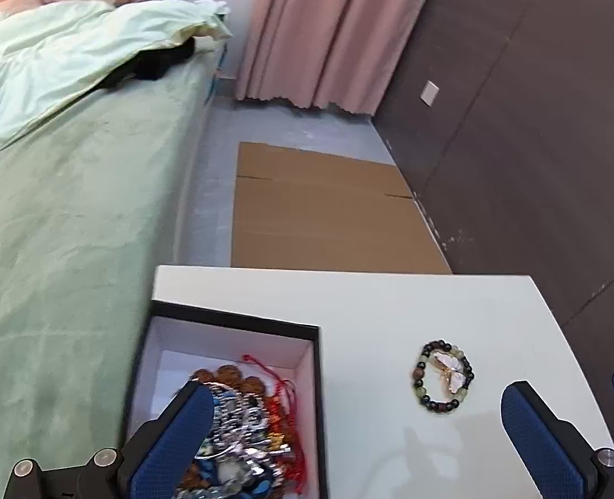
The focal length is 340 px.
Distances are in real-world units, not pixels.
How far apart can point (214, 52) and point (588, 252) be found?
1060 mm

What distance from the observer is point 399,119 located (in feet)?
4.844

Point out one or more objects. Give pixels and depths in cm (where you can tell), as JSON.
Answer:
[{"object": "bed", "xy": [29, 252]}, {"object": "black jewelry box", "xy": [315, 397], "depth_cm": 17.6}]

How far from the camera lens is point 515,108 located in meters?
0.812

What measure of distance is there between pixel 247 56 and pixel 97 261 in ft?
4.529

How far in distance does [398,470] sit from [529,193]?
83.5 centimetres

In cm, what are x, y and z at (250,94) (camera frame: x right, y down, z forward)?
(-28.4, -73.2, 149.9)

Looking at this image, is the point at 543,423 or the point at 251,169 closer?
the point at 543,423

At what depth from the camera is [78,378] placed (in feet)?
0.630

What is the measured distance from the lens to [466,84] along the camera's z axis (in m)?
1.025

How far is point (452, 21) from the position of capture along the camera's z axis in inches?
42.90

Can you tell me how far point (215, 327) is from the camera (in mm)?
200

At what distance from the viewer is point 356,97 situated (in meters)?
1.580

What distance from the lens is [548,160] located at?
0.706m

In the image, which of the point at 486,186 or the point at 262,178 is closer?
the point at 486,186

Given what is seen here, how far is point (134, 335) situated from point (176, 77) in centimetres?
54.2

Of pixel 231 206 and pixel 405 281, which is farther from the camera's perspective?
pixel 231 206

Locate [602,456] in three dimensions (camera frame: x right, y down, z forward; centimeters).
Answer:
(7.1, 4.9, 4.8)
